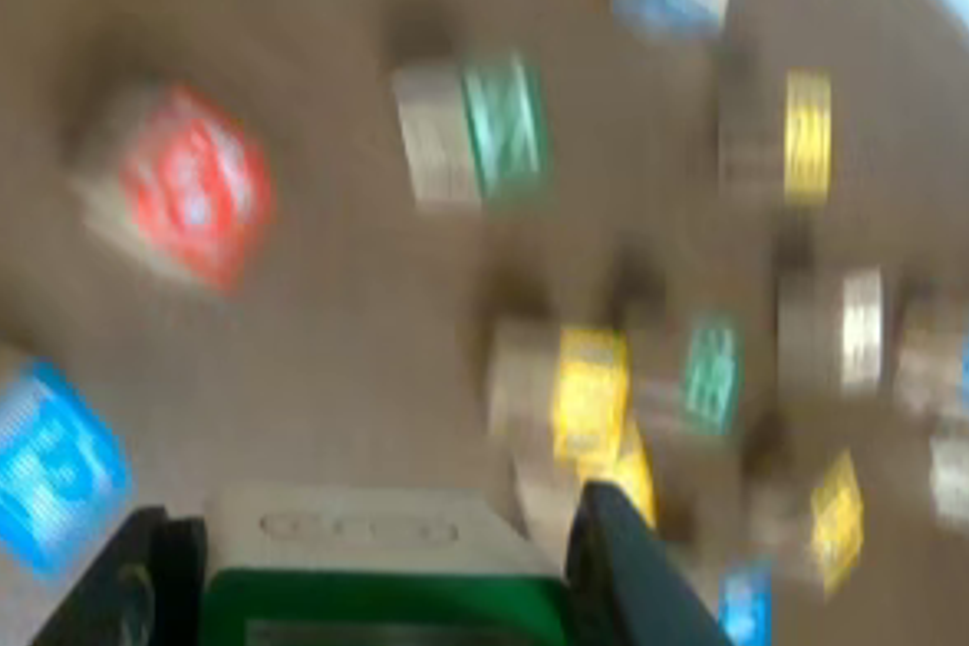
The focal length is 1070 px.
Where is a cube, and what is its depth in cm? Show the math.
Location: (383, 641)
Edges: (199, 632), (568, 632)
Apparent size = 568 - 199 = 369 px
Real size ≈ 2.6 cm
Distance from the camera = focal length * real size / apparent size = 1070 * 2.6 / 369 = 7.5 cm
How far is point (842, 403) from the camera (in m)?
0.485
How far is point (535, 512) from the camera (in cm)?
36.2
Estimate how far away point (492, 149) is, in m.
0.317
